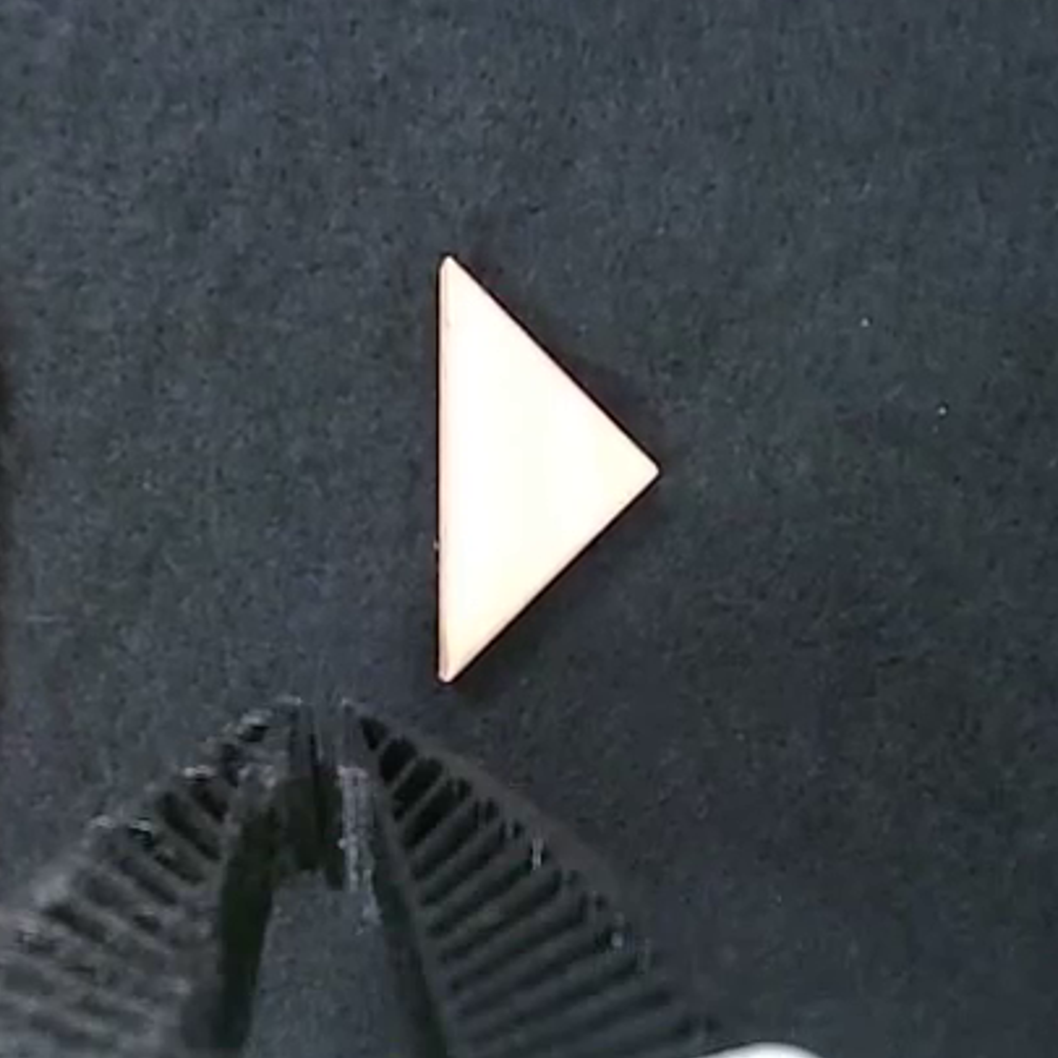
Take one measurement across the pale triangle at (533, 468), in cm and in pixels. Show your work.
Real size ~ 2.5 cm
Edge pixels: (437, 468), (657, 468)
Size in pixels = 657 - 437 = 220 px
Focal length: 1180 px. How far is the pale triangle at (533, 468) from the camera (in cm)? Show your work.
Depth = focal length * real size / size in pixels = 1180 * 2.5 / 220 = 13.4 cm
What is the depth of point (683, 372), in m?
0.146
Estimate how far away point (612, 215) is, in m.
0.145
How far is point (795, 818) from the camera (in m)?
0.148
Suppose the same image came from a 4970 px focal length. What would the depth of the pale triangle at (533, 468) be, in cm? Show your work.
Depth = focal length * real size / size in pixels = 4970 * 2.5 / 220 = 56.5 cm
